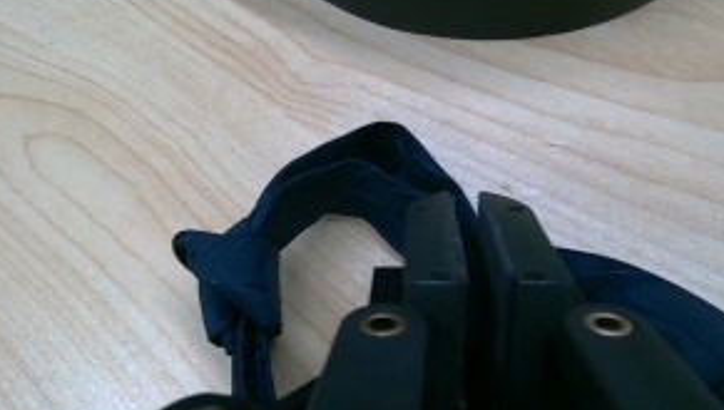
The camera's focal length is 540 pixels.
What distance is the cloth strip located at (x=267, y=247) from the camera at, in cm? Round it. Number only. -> 10
